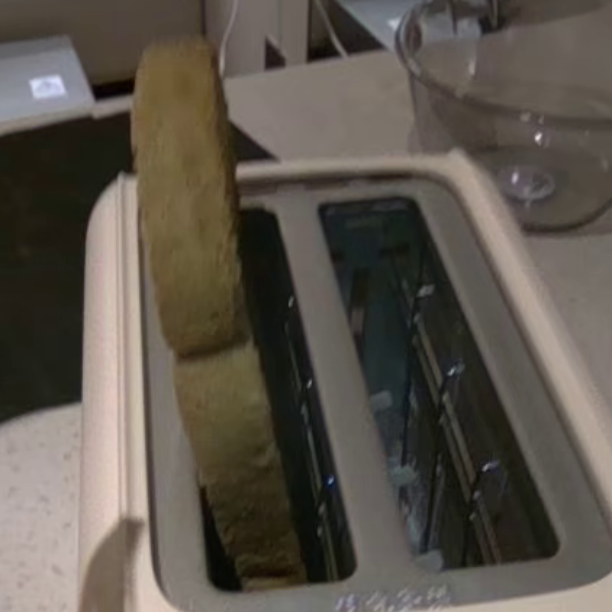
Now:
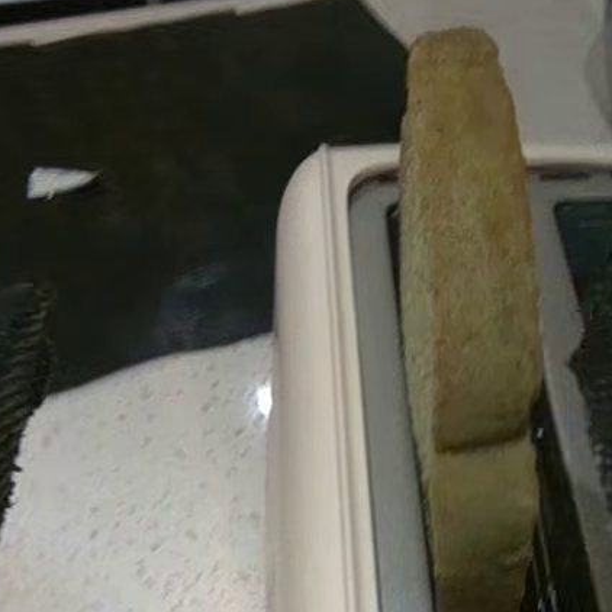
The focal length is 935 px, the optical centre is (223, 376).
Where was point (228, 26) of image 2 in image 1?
[86, 128]
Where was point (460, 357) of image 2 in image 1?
[173, 267]
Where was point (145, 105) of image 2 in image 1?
[9, 199]
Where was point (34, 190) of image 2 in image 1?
out of view
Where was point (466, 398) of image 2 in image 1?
[180, 298]
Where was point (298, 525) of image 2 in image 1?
[86, 465]
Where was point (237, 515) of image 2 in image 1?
hidden
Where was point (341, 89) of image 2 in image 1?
hidden
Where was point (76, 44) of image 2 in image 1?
out of view
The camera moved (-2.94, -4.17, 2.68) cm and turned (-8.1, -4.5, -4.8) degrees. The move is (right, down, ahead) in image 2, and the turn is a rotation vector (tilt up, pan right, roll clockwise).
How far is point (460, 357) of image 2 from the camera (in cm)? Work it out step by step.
Match in image 1: (173, 267)
Lens distortion: small
With the camera's turn undone = (173, 267) rotated by (8.1, 4.5, 4.8) degrees = (261, 129)
Shift in y = 129 − 357 = -228 px
Pixels from centre = 129 − 376 = -247 px
Depth = (focal length × move down − pixels from centre × move ahead) / shift = (935 × (-4.17) − (-247) × 2.68) / (-228) = (-3898.95 − (-661.96)) / (-228) = -3236.99 / (-228) = 14.2 cm
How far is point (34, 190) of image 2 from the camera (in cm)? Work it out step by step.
Match in image 1: out of view, so can't triangulate
Depth by eye ≈ 49.0 cm
